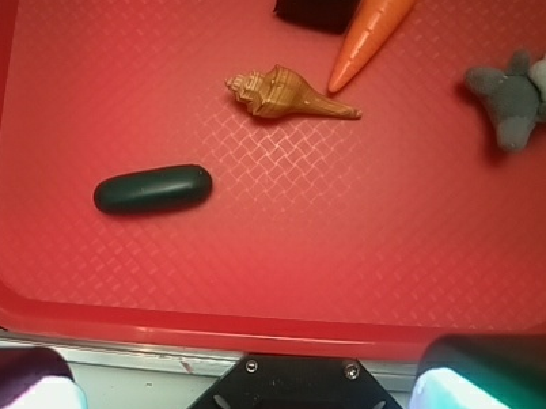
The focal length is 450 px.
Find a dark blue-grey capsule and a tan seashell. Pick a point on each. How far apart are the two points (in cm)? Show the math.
Dark blue-grey capsule: at (152, 189), depth ≈ 28.1 cm
Tan seashell: at (287, 95), depth ≈ 28.2 cm
Offset across the image ≈ 10.3 cm
Depth offset = 28.2 − 28.1 = 0.1 cm
Straight-line distance = √(offset across the image² + depth offset²) = √(10.3² + 0.1²) = 10.3 cm
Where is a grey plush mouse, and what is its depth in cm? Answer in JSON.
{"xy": [527, 95], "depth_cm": 26.7}
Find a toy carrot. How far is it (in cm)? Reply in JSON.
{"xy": [378, 12], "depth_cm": 28.3}
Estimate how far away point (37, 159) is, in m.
0.299
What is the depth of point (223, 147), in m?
0.297
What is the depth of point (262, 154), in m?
0.297
